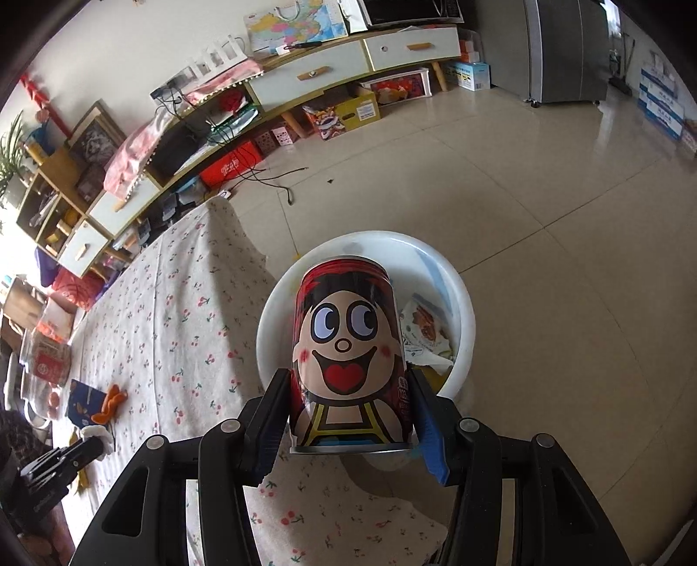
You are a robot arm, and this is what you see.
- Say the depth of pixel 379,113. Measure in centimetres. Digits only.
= 91.3
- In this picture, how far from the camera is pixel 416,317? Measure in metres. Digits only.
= 0.286
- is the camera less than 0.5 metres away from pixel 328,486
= Yes
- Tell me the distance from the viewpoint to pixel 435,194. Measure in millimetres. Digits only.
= 660
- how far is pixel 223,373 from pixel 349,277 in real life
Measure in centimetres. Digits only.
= 17.3
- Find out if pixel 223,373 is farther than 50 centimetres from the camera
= No
